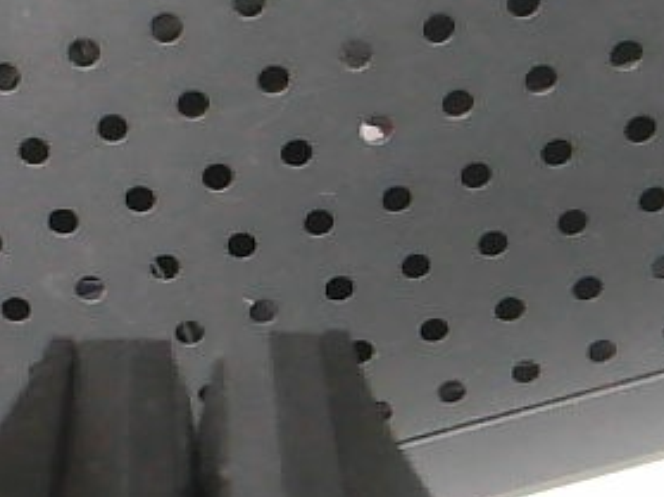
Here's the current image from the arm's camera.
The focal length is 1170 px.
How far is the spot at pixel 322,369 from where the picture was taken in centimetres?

10.2 cm

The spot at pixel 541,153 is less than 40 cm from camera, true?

yes

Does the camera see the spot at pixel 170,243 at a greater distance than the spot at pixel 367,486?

yes

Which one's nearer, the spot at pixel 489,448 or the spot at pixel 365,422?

the spot at pixel 365,422

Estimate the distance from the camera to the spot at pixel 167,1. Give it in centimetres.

20.3 cm

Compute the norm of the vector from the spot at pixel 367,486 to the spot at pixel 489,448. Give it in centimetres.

17.5 cm

